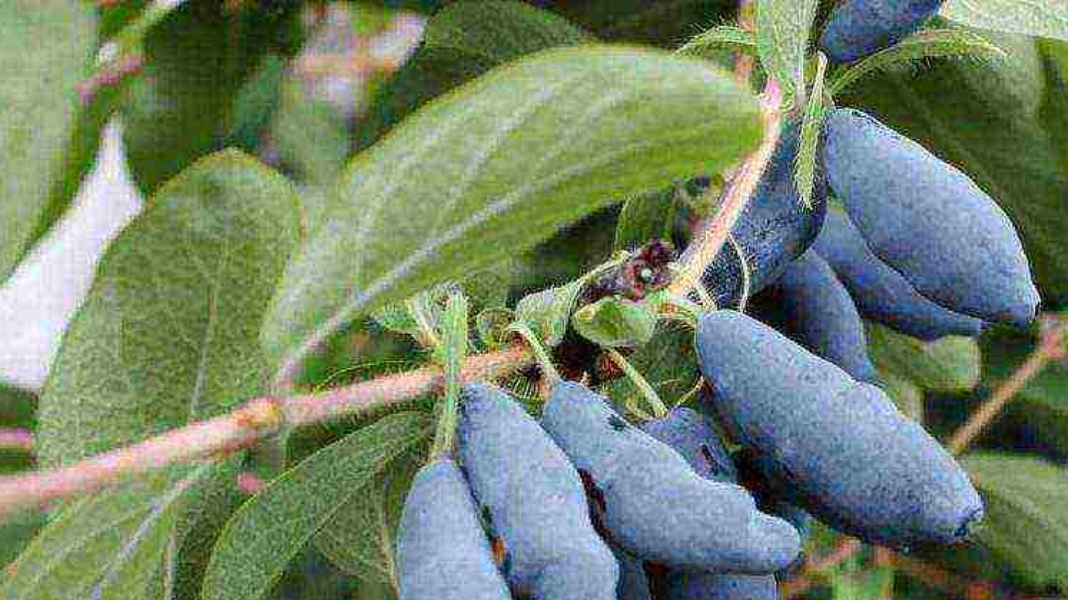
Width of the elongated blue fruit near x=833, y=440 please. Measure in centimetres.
1.2 centimetres
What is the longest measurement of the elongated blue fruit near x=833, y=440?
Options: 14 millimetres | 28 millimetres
28 millimetres
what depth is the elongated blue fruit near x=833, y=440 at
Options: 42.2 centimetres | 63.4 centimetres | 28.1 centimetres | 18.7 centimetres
18.7 centimetres
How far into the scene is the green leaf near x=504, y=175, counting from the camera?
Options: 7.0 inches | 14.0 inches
7.0 inches
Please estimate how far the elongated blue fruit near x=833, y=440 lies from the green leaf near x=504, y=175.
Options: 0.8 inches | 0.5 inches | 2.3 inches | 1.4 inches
1.4 inches
